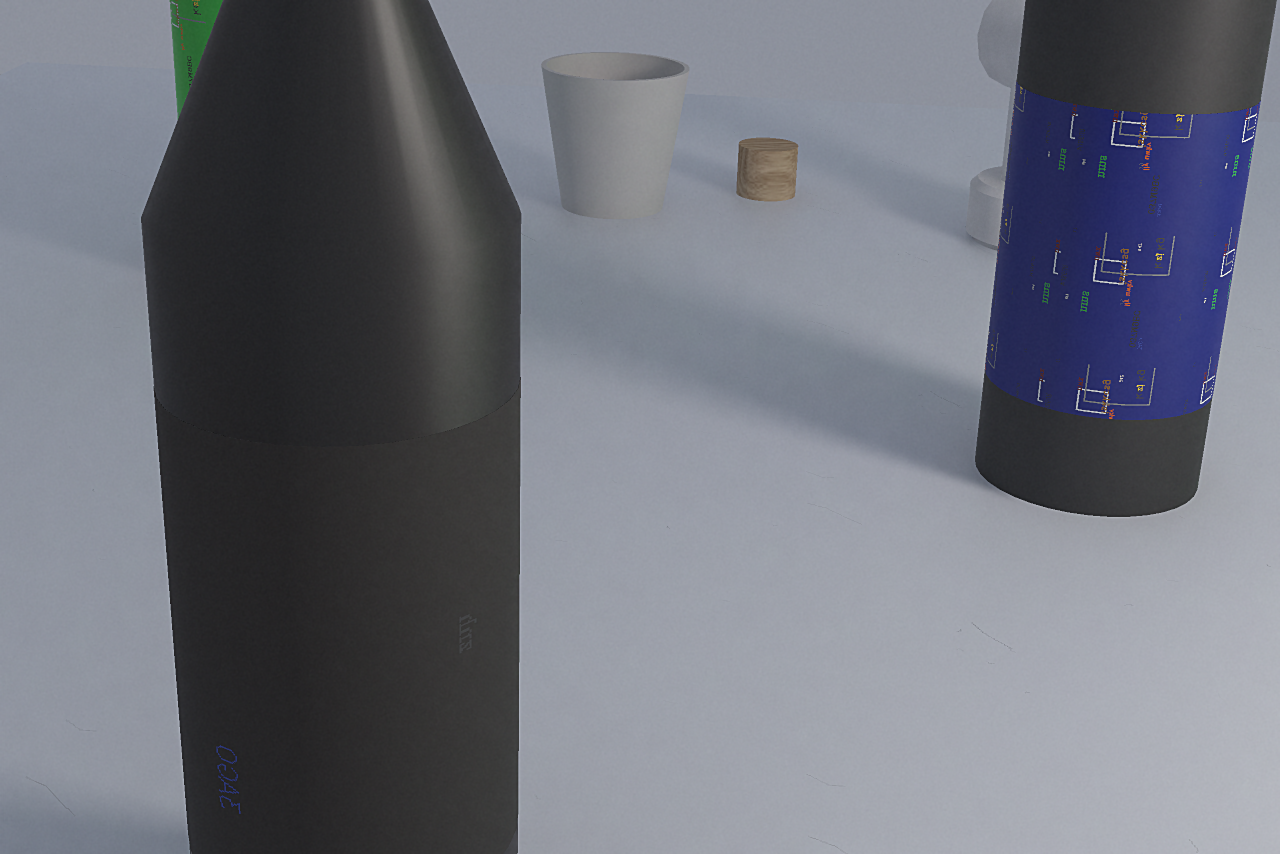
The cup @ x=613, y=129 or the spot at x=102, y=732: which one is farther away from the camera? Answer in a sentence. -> The cup @ x=613, y=129, it's more distant.
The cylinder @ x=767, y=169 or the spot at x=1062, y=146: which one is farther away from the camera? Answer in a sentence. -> The cylinder @ x=767, y=169, it's more distant.
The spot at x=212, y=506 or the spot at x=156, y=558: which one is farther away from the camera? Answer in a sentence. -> The spot at x=156, y=558, it's more distant.
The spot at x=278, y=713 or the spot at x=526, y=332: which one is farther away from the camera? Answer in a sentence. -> The spot at x=526, y=332, it's more distant.
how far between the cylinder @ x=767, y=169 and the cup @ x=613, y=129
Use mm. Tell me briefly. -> Roughly 116 mm.
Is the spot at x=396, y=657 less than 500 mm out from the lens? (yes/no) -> Yes.
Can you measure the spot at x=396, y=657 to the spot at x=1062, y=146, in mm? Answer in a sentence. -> My estimate is 375 mm.
